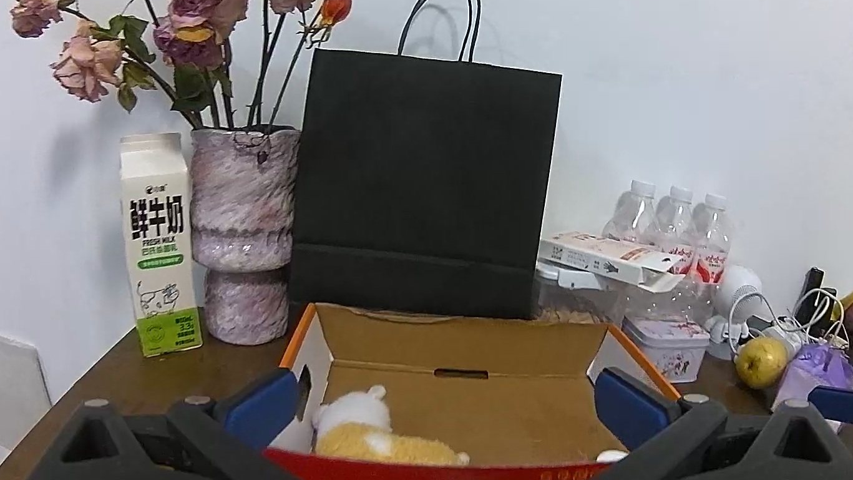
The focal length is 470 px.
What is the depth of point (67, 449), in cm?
6.2
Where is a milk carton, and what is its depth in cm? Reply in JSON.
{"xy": [153, 166], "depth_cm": 39.5}
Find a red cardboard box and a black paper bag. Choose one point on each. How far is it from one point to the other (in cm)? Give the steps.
Red cardboard box: at (506, 391), depth ≈ 47.5 cm
Black paper bag: at (419, 197), depth ≈ 46.3 cm
Gap in the image plane ≈ 22.0 cm
Depth gap = 47.5 − 46.3 = 1.2 cm
Straight-line distance = √(gap in the image plane² + depth gap²) = √(22.0² + 1.2²) = 22.0 cm
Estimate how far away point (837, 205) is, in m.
0.609
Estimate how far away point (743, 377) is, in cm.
50.2
